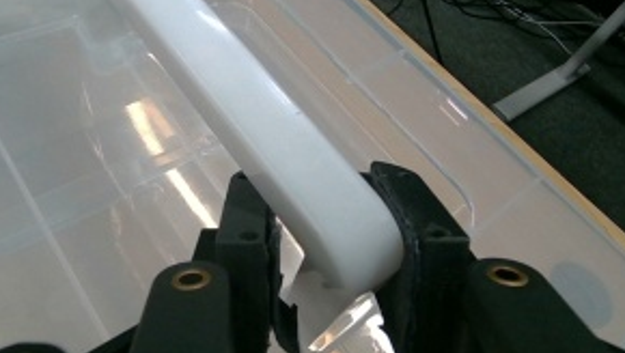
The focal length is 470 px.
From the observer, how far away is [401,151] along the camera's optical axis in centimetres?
38.3

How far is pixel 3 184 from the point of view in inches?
11.23

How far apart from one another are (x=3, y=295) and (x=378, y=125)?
11.35 inches

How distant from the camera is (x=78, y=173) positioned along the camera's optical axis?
302 millimetres

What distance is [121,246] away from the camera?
28.5 centimetres

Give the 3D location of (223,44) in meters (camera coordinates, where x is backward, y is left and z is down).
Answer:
(-0.098, 0.019, -0.028)

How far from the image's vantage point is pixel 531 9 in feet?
5.862

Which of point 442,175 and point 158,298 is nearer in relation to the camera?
point 158,298

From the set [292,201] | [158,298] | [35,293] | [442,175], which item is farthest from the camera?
[442,175]

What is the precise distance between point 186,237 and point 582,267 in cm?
29.7

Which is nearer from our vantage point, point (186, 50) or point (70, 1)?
point (186, 50)

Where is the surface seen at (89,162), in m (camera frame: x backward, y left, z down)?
(-0.308, 0.151, -0.009)

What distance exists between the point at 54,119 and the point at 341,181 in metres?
0.302

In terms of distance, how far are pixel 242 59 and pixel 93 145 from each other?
0.259 meters

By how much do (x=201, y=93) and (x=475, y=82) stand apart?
5.026ft

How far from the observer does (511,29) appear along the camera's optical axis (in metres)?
1.702

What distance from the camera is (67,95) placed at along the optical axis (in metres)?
0.332

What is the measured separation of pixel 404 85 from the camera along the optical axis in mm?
428

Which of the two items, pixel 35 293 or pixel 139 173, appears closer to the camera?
pixel 35 293

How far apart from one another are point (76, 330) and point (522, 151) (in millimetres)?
371

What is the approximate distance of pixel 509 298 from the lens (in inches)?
2.61

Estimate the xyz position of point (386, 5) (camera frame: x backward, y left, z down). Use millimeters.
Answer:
(-1605, -252, -585)

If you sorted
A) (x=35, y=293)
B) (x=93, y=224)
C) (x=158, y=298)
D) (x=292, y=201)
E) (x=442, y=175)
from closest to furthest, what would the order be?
(x=158, y=298)
(x=292, y=201)
(x=35, y=293)
(x=93, y=224)
(x=442, y=175)
